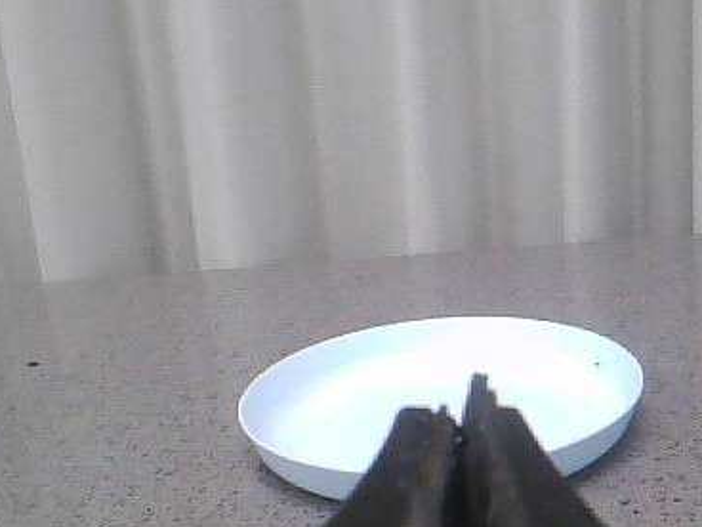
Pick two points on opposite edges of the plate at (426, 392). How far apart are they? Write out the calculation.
Real span: about 18.0 cm
Opposite edges: (239, 423), (644, 383)
Span in pixels = sqrt((644 - 239)^2 + (423 - 383)^2) = 407 px
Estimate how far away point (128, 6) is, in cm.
75.9
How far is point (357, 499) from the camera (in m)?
0.10
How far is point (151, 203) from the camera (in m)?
0.80
